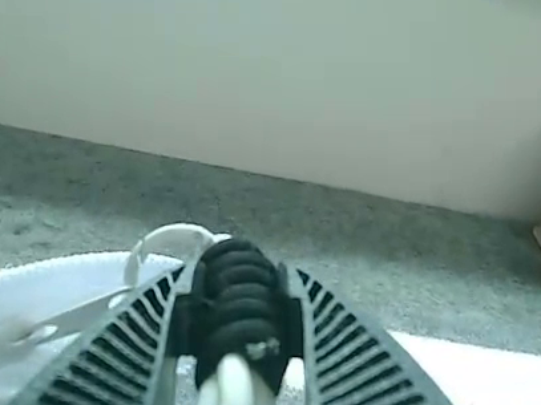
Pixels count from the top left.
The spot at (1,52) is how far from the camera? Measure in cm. about 49.0 cm
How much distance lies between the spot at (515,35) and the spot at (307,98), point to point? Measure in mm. about 178 mm
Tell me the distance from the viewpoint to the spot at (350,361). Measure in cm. about 9.7 cm
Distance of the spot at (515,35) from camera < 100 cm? yep
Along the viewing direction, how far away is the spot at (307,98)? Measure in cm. about 51.5 cm
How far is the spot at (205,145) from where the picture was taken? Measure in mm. about 539 mm
